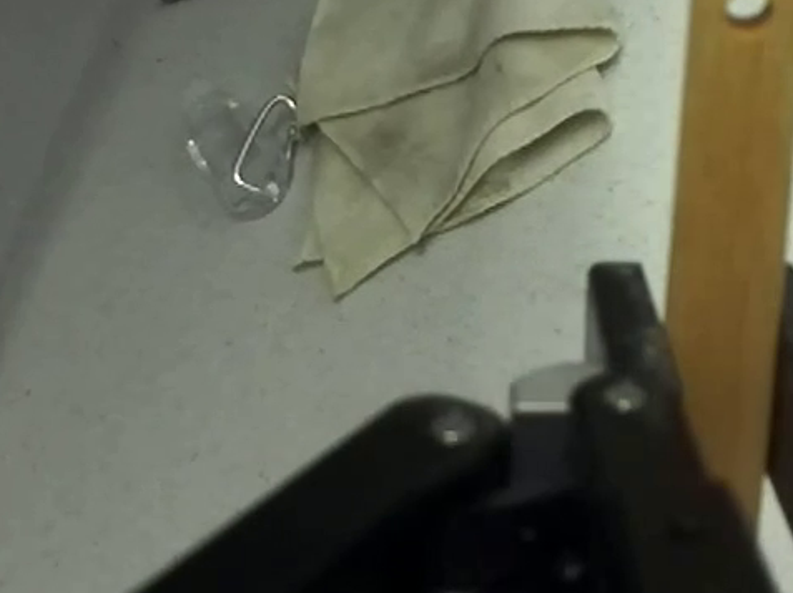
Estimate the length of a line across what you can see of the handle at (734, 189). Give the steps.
True size ≈ 1.3 cm
Edge pixels: (675, 184), (791, 194)
Size in pixels = √((791 − 675)² + (194 − 184)²) = 116 px
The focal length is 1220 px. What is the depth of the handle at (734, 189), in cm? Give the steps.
Distance = focal length × true size / size in pixels = 1220 × 1.3 / 116 = 13.7 cm
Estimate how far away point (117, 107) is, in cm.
65.9
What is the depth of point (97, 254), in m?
0.582
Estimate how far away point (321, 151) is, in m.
0.532
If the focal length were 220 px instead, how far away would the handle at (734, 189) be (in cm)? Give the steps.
Distance = focal length × true size / size in pixels = 220 × 1.3 / 116 = 2.5 cm
